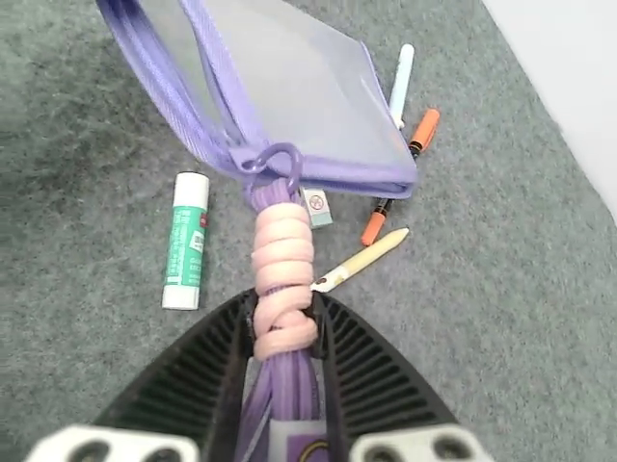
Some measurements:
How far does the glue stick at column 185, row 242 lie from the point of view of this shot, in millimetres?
250 millimetres
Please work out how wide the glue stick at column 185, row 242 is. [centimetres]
2 centimetres
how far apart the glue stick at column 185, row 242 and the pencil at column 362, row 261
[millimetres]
124 millimetres
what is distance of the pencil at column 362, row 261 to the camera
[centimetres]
31 centimetres
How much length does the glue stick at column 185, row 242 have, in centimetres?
8 centimetres
